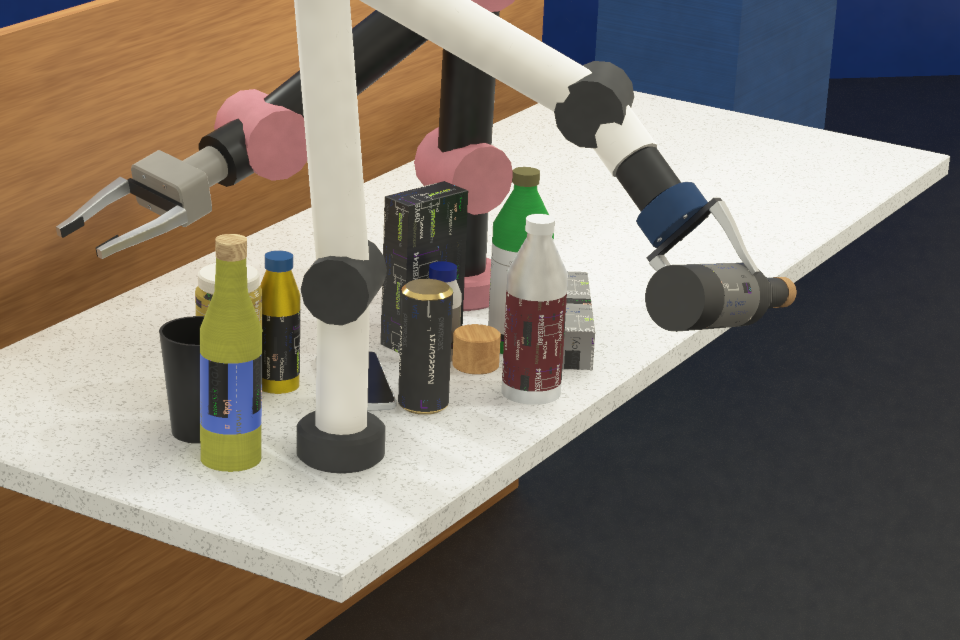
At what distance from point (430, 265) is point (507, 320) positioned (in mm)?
135

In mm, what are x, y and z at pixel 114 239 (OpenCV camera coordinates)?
(-385, -85, 2451)

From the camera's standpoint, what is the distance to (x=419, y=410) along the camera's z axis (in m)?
2.412

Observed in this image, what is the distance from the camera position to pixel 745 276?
214.5 centimetres

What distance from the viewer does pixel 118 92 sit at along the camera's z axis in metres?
2.748

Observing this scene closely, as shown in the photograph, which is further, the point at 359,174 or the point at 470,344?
the point at 470,344

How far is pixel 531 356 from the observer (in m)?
2.433

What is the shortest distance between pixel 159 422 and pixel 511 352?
1.224 ft

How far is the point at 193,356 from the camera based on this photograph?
7.492ft

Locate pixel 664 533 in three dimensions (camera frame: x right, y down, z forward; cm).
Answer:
(30.0, 34.7, 378.3)

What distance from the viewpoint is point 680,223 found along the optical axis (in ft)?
7.166

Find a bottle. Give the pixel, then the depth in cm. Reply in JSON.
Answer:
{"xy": [280, 324], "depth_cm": 242.2}

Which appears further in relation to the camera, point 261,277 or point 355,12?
point 355,12

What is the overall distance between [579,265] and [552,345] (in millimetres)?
424

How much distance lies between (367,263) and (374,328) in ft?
1.335

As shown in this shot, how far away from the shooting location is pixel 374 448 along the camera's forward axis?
7.497 feet

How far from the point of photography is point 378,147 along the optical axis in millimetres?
3282

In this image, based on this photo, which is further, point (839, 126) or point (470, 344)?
point (839, 126)
